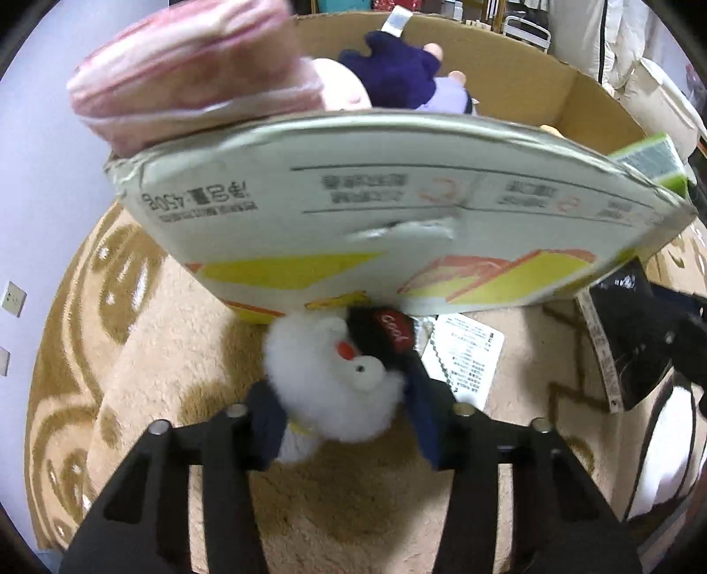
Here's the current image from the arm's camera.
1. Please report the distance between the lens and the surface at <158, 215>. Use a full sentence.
From the lens, the surface at <158, 215> is about 4.9 centimeters away.
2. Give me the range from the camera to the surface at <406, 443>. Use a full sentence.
From where the picture was taken, the surface at <406, 443> is about 10.6 centimeters away.
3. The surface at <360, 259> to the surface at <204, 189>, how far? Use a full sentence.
The vector from the surface at <360, 259> to the surface at <204, 189> has a length of 4.6 centimeters.
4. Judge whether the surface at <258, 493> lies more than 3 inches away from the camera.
yes
